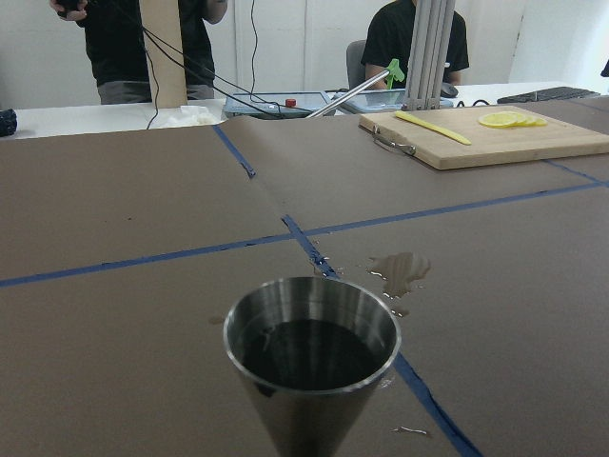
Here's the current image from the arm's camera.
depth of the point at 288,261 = 37.1 cm.
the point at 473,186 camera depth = 52.8 cm.
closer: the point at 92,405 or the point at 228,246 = The point at 92,405.
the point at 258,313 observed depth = 14.8 cm.
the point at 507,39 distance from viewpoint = 245.9 cm.
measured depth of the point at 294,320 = 15.5 cm.
